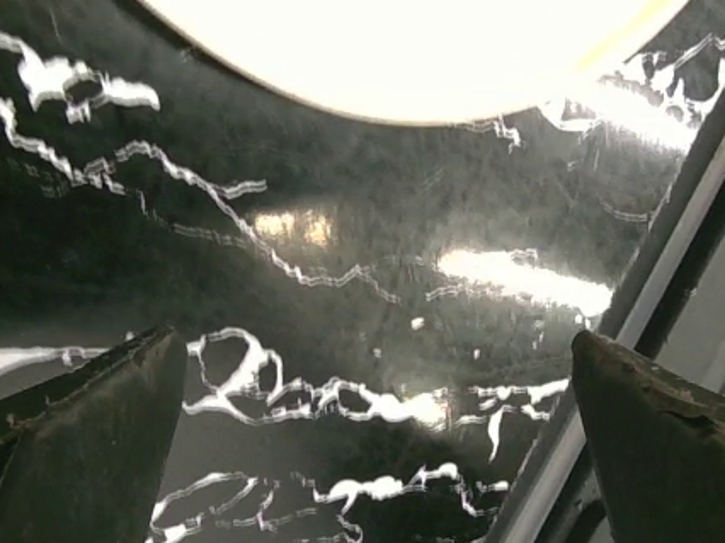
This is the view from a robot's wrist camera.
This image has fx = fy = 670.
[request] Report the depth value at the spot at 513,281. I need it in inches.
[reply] It's roughly 8.5 inches from the lens.
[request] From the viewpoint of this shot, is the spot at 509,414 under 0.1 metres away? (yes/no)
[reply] no
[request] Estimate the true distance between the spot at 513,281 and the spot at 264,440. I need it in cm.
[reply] 9.2 centimetres or so.
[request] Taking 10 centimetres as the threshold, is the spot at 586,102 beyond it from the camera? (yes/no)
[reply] yes
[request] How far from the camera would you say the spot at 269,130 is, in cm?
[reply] The depth is 15.8 centimetres.
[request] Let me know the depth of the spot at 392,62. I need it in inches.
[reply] Around 6.0 inches.
